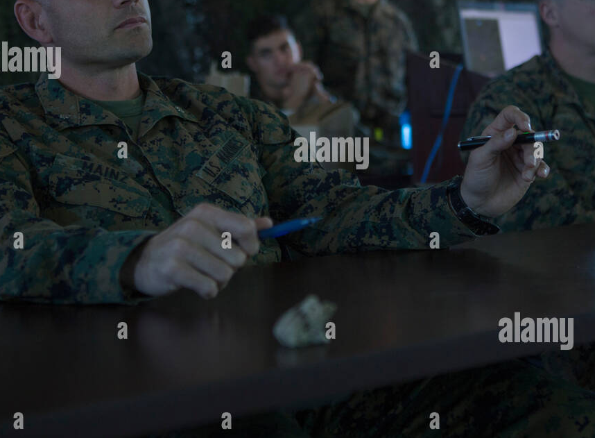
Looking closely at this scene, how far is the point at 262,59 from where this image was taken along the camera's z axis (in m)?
4.24

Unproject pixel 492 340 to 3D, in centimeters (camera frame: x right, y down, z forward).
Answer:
(18, 11, 87)

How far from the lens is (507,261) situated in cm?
128

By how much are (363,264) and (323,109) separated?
2136 mm

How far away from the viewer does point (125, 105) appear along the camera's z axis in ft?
5.24

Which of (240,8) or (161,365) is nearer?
(161,365)

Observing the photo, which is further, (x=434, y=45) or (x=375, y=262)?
(x=434, y=45)

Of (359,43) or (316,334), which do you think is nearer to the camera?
(316,334)

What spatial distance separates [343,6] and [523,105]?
8.71 ft

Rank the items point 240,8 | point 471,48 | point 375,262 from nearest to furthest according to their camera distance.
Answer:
point 375,262 → point 471,48 → point 240,8

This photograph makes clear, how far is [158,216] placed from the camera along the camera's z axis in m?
1.44

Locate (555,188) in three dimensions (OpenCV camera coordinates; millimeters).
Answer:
(578, -68, 2043)

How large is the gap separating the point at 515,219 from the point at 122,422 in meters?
1.53

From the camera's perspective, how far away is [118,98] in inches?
63.5

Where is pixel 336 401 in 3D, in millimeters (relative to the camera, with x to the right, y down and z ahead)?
(54, 250, 1274)

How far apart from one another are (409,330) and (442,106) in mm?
2226

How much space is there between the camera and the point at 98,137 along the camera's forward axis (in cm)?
150

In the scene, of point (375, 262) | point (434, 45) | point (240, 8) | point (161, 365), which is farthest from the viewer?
point (434, 45)

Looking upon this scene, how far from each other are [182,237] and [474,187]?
0.56 meters

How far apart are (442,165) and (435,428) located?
1.90m

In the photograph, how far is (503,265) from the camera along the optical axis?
1243mm

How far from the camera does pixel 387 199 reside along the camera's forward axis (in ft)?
4.83

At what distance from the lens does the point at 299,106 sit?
3.73 m
